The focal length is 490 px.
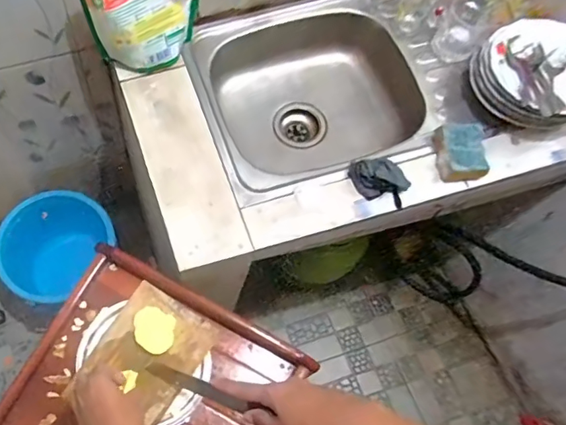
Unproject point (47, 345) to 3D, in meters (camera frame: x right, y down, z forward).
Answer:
(-0.403, 0.226, 0.751)

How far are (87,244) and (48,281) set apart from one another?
14.4 cm

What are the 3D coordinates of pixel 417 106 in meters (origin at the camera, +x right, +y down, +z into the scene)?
(0.245, -0.195, 1.059)

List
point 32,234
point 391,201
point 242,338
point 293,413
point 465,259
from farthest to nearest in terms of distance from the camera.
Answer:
point 465,259 > point 32,234 > point 391,201 > point 242,338 > point 293,413

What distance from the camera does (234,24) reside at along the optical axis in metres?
1.028

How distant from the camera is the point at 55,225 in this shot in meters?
1.206

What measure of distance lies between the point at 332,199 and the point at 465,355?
895 millimetres

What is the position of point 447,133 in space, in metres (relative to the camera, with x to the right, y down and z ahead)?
(0.276, -0.129, 0.965)

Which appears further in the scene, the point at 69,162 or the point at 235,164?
the point at 69,162

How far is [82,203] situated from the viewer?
1207 mm

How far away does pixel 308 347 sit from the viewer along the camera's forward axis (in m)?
1.460

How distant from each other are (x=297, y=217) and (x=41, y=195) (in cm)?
72.2

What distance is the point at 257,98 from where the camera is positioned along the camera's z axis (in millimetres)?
1070

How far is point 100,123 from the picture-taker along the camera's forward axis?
116.3 cm

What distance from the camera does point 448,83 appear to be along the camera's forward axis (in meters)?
1.032

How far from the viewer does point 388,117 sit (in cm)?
110.5

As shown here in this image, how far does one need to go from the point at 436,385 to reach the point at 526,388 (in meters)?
0.219

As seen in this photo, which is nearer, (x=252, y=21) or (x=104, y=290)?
(x=104, y=290)

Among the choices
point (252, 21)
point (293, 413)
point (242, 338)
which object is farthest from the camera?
point (252, 21)

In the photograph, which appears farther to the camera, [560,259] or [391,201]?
[560,259]

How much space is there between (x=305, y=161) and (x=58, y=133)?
58.7cm

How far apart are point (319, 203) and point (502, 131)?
369 mm

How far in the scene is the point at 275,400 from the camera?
0.481 m
